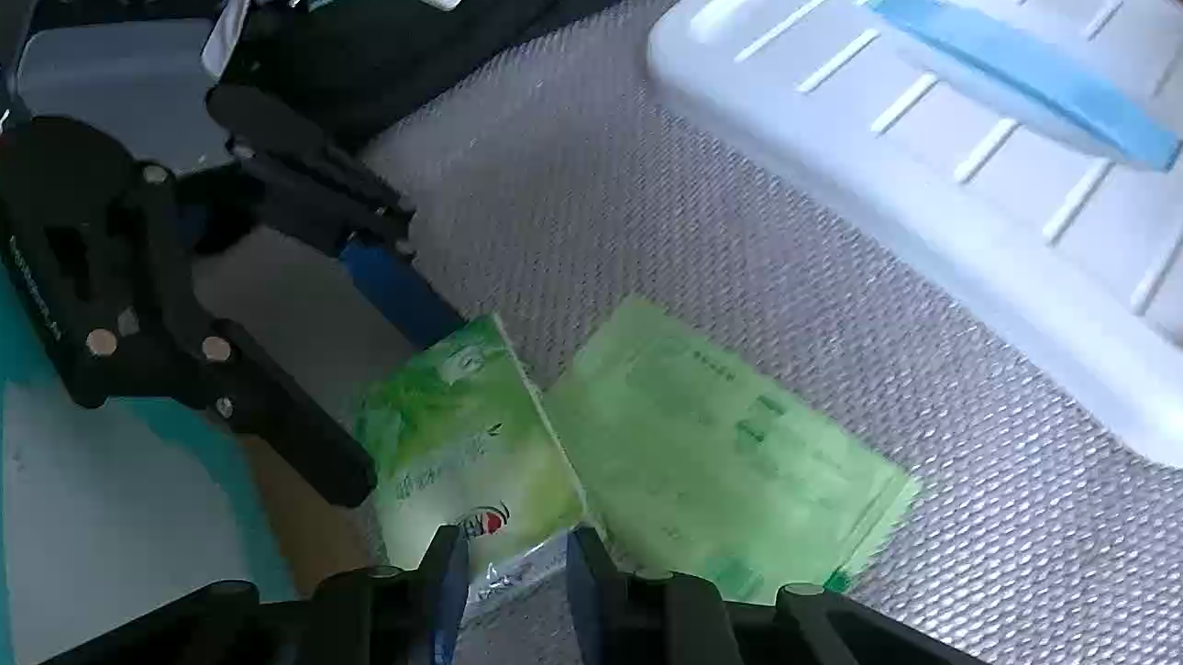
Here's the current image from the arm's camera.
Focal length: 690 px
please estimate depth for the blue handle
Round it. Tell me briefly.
Roughly 17 centimetres from the viewpoint.
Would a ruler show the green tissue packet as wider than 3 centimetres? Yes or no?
Yes
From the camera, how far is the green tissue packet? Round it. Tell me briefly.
It's about 18 centimetres away.
